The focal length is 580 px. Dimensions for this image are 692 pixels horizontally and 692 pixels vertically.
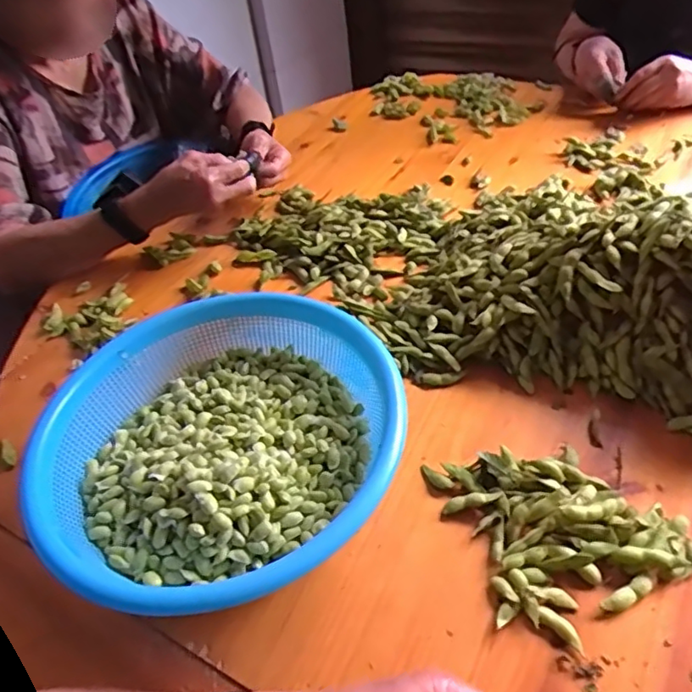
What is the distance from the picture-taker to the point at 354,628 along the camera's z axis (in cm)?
41.6

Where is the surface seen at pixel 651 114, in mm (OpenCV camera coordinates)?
(487, -370, 927)

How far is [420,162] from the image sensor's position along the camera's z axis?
90.2 cm

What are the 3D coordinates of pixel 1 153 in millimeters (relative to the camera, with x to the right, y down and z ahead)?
(-452, -252, 764)

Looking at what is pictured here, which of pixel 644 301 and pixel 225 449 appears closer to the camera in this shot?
pixel 225 449

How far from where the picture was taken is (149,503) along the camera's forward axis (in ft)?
1.419

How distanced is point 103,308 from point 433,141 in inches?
22.52

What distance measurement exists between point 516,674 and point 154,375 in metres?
0.380

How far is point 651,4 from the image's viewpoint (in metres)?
1.116

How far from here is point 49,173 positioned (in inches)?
33.25

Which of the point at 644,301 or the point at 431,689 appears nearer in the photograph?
the point at 431,689

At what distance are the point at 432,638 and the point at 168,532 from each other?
19.9 centimetres

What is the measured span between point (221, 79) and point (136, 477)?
0.797 m

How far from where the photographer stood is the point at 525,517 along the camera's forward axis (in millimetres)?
447

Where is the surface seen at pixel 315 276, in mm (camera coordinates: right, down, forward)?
(-37, -84, 703)

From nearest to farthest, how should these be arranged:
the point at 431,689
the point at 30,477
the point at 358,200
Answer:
the point at 431,689 → the point at 30,477 → the point at 358,200

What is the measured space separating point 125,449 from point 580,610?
1.222 feet

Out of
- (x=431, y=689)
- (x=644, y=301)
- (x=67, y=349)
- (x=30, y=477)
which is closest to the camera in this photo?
(x=431, y=689)

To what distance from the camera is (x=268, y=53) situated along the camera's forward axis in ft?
6.114

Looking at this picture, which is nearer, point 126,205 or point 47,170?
point 126,205

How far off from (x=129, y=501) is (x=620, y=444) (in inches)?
16.00

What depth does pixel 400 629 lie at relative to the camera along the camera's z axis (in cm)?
41.3

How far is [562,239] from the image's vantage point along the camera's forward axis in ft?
1.855
